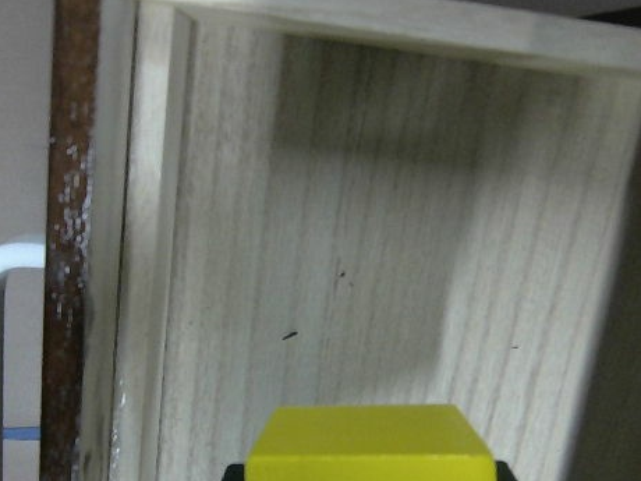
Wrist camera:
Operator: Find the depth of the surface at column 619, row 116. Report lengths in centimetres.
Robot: Close to 21.8 cm.
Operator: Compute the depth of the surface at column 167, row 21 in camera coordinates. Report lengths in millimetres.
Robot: It's 161 mm away.
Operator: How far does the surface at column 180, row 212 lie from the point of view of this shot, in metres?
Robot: About 0.210 m.
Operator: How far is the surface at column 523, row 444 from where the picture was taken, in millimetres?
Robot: Approximately 245 mm.
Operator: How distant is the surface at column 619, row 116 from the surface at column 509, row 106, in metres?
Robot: They're about 0.038 m apart.
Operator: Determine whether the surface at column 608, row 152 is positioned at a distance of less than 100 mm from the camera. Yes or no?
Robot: no
